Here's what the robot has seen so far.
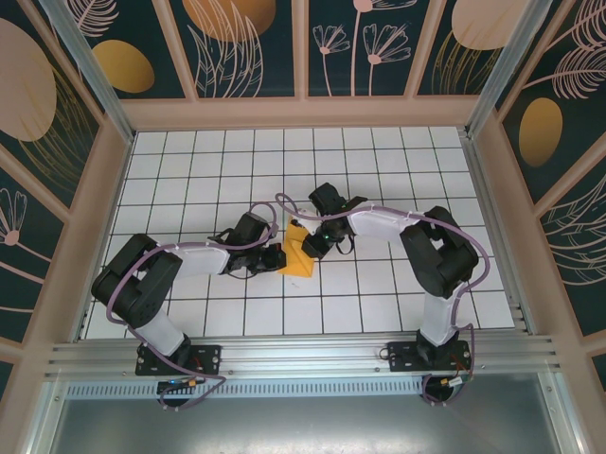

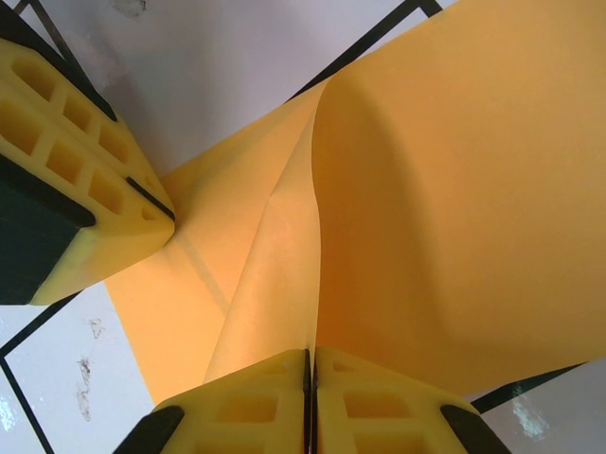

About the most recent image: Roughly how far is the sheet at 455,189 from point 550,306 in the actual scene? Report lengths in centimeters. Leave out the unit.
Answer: 3.8
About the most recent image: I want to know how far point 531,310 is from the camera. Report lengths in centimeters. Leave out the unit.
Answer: 9.5
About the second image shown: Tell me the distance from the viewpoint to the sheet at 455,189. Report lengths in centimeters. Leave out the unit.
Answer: 9.9
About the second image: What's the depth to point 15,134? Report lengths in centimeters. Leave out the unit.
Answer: 8.0
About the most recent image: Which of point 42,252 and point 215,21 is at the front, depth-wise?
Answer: point 42,252
